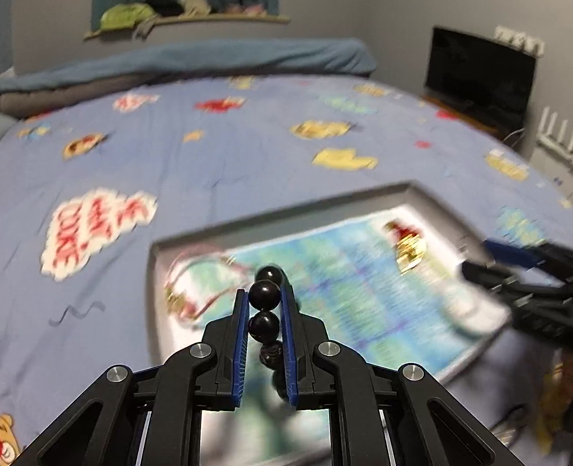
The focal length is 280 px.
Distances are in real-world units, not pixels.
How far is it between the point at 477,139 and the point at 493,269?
2.164ft

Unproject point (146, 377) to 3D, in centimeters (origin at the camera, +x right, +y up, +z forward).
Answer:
(-4.0, -4.2, 6.4)

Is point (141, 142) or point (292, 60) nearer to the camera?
point (141, 142)

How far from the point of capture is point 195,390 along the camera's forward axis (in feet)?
0.198

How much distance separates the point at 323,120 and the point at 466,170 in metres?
0.317

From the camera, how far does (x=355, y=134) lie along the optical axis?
0.502 m

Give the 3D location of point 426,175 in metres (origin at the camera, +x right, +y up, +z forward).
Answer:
(0.227, 0.091, 0.395)

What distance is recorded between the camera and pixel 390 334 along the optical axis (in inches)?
7.59

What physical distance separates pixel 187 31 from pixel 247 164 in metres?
1.943

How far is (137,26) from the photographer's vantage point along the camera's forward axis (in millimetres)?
1323

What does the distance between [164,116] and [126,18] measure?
1.606 metres

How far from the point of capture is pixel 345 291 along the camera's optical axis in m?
0.224

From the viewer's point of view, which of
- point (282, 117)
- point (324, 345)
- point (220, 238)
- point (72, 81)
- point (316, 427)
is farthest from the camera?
point (72, 81)

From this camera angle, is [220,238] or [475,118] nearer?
[220,238]

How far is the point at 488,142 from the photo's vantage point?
0.613 meters

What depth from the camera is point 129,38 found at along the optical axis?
1.373 meters

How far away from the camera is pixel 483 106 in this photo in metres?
1.089

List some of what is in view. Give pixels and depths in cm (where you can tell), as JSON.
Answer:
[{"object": "grey tray", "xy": [153, 287], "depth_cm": 19.2}, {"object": "black bead bracelet", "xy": [264, 294]}]
